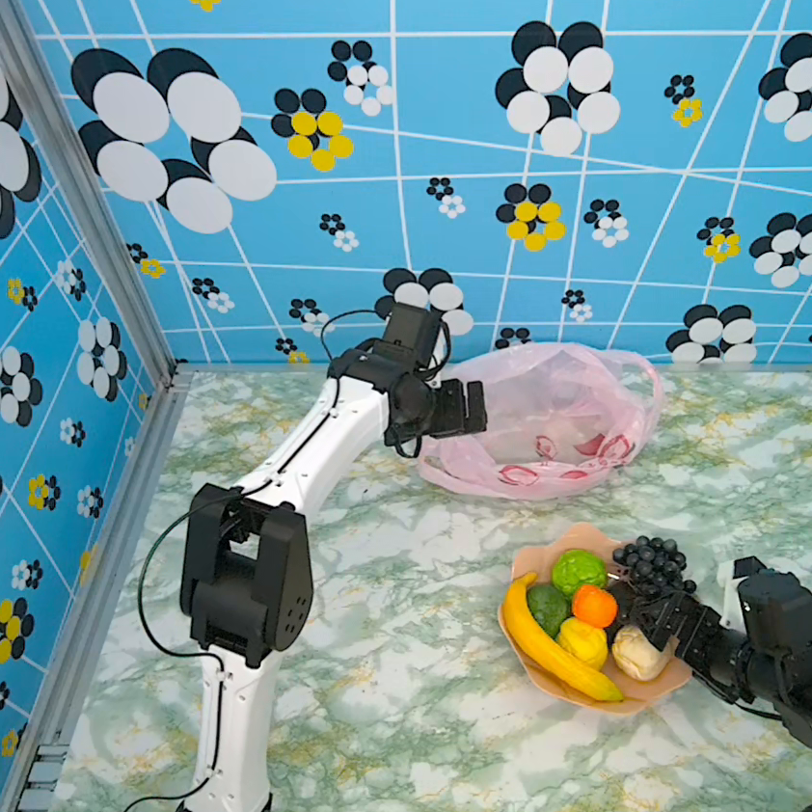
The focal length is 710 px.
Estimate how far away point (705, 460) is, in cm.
110.5
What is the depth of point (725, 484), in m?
1.080
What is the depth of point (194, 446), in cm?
112.4
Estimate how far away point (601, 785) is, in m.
0.813
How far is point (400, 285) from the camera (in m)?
1.152
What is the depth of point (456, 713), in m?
0.865
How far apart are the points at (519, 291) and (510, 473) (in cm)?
33.7
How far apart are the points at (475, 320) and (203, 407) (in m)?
0.475
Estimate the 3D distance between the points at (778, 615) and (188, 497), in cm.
81.4
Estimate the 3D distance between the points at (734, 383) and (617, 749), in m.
0.649
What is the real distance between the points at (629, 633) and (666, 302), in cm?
57.7
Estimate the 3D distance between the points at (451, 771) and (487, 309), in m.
0.702
